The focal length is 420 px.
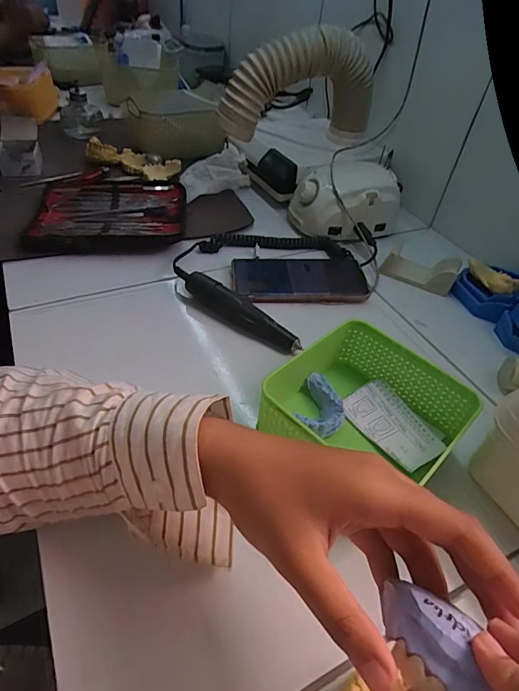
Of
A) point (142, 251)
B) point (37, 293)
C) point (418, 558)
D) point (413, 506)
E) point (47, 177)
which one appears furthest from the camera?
point (47, 177)

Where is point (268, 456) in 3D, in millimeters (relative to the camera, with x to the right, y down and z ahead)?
(4, 53, 202)

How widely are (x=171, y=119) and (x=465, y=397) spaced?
62.0cm

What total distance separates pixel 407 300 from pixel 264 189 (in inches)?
11.93

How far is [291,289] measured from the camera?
0.482 meters

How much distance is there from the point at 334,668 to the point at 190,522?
0.121m

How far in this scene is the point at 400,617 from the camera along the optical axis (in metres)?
0.173

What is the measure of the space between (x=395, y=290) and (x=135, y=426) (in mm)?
403

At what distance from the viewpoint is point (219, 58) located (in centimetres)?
102.6

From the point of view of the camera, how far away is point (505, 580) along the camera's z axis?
167 mm

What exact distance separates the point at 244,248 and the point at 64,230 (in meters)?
0.230

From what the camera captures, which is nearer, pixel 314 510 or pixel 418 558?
pixel 314 510

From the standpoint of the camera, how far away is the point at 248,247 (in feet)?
1.828

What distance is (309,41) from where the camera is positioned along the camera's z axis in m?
0.533

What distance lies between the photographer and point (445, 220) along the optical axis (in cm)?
63.5

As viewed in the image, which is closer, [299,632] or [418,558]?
[418,558]

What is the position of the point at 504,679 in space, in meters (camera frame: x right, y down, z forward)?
(0.079, 0.109, 0.137)

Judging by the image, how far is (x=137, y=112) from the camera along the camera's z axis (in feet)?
2.219

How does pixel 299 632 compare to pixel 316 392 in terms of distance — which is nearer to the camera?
pixel 299 632

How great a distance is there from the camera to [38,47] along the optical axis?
97.3cm

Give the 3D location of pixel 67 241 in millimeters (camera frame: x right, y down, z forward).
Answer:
(-234, -127, 514)

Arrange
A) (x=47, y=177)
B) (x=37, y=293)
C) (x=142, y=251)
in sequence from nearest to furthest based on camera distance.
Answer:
(x=37, y=293), (x=142, y=251), (x=47, y=177)

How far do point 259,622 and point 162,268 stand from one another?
0.385m
